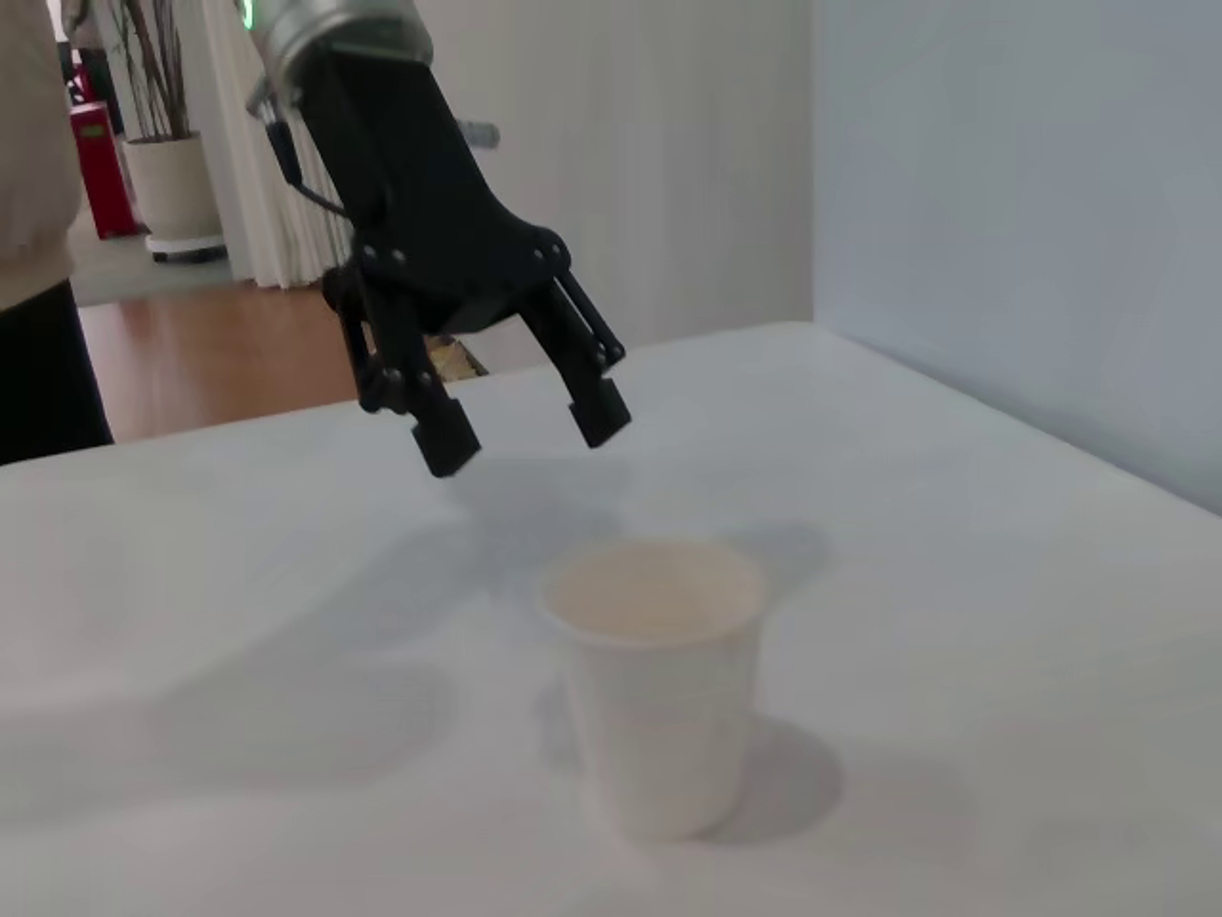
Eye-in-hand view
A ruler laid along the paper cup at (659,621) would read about 0.10 meters.
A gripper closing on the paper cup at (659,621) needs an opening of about 0.06 meters.
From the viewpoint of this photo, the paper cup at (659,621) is 0.40 meters away.
